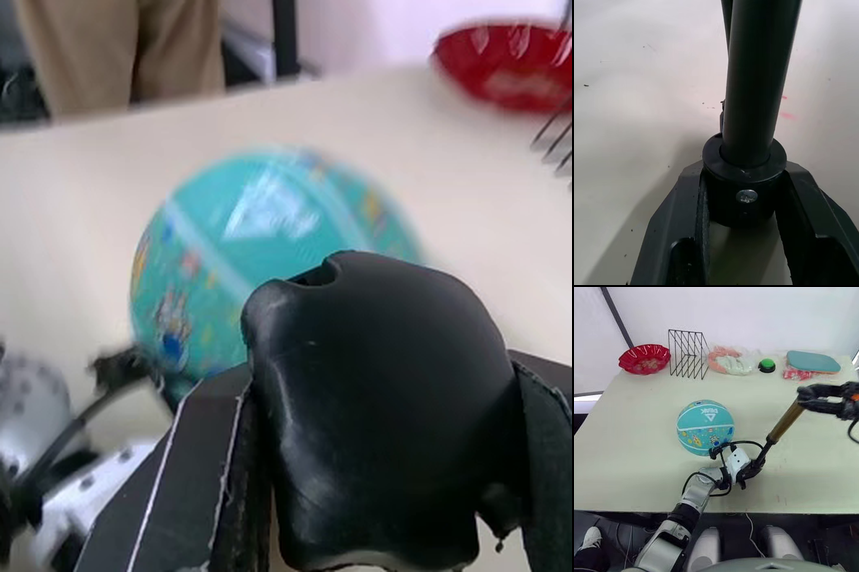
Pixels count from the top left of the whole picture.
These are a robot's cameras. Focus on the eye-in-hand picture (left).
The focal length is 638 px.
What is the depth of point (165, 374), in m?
0.33
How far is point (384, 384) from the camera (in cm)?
7.9
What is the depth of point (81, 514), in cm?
27.9
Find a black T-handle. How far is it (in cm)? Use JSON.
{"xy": [371, 414], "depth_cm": 7.7}
